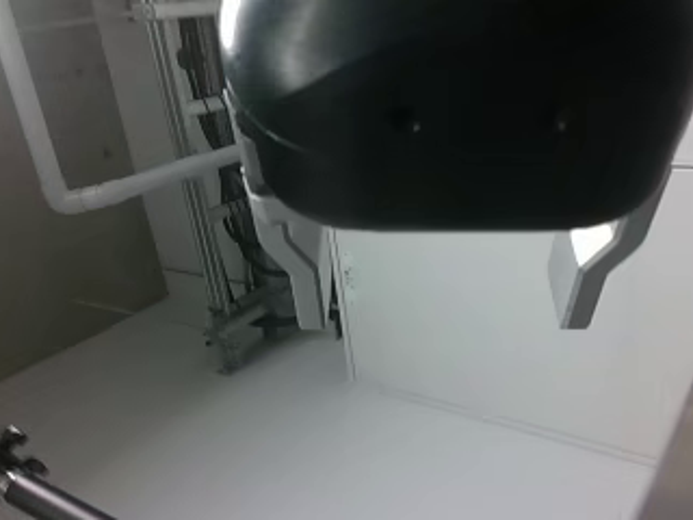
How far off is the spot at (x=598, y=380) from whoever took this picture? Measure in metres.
around 1.43 m
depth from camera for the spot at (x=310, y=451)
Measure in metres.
around 1.65 m
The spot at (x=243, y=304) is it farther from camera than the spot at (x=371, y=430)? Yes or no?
yes
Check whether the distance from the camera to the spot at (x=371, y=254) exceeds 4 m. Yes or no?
no
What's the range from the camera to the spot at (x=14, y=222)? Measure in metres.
around 2.29 m
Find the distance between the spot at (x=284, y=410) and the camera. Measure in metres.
around 1.84 m
